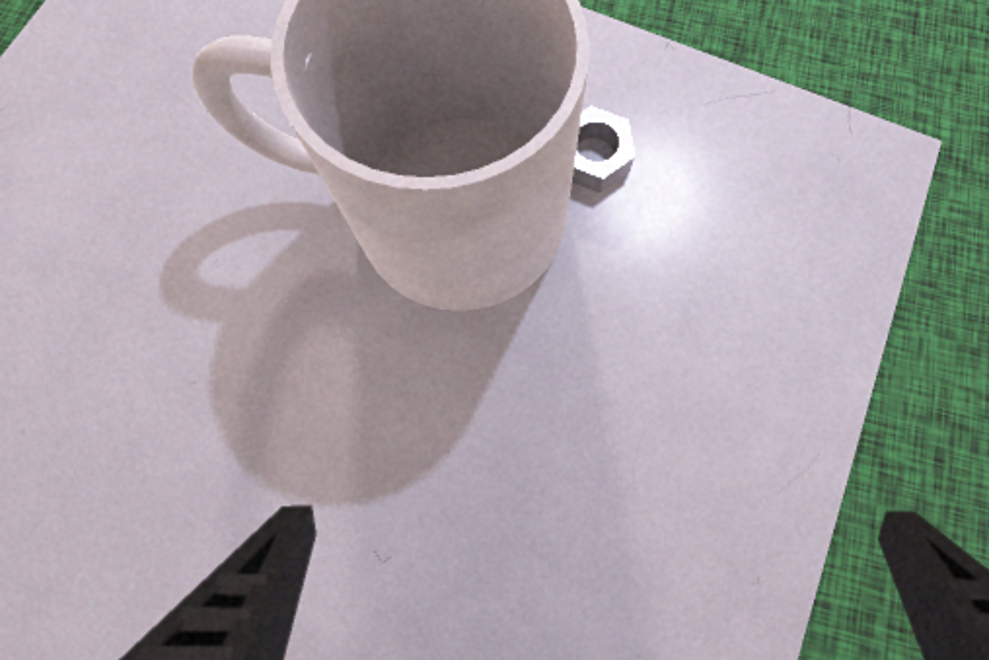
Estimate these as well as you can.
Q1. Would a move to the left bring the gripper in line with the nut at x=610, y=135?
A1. no

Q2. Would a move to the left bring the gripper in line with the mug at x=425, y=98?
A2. yes

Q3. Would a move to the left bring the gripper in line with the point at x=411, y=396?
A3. yes

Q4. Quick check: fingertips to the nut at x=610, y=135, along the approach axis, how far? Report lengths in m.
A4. 0.197

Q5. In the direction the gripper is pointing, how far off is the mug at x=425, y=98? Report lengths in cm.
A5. 18.9

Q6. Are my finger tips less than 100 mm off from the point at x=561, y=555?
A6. no

